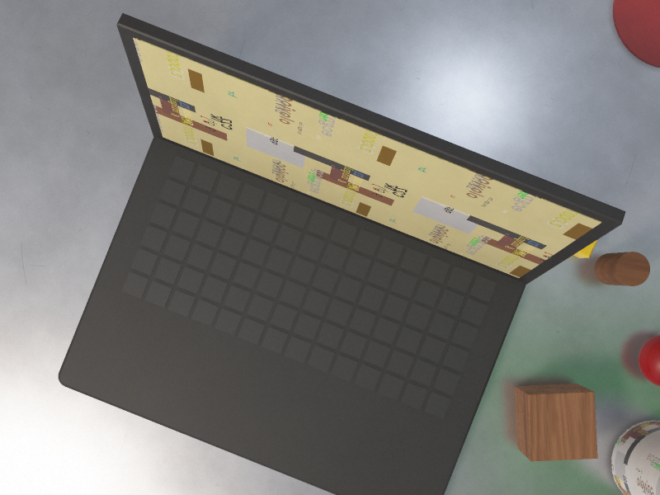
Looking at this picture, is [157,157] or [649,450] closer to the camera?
[649,450]

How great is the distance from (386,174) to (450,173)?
0.181ft

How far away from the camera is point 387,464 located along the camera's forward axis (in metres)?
0.691

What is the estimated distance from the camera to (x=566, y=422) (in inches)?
25.80

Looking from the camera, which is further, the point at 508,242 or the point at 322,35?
the point at 322,35

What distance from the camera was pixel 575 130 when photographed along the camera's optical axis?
2.326ft

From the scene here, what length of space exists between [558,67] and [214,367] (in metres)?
0.353

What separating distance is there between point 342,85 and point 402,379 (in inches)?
9.13

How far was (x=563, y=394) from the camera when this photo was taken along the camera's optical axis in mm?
656

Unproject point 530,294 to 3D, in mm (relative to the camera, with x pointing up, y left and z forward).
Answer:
(-36, -155, 706)

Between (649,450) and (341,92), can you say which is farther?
(341,92)

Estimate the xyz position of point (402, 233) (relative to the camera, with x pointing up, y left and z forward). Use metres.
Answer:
(0.010, -0.055, 0.693)

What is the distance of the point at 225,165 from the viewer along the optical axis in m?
0.697

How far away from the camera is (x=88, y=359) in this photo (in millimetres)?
693

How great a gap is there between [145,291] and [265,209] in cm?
11.1

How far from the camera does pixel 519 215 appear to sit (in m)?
0.560

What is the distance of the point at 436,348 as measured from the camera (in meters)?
0.692
